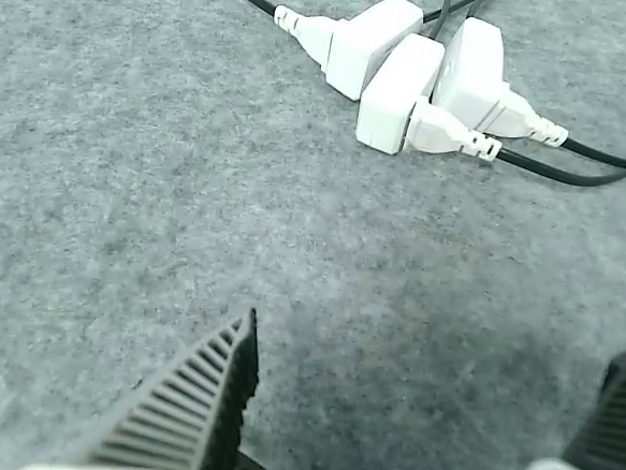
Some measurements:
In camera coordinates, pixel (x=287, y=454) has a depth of 13.9 cm.
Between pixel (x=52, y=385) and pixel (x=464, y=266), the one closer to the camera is pixel (x=52, y=385).
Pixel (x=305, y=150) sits 17.1 cm from the camera.
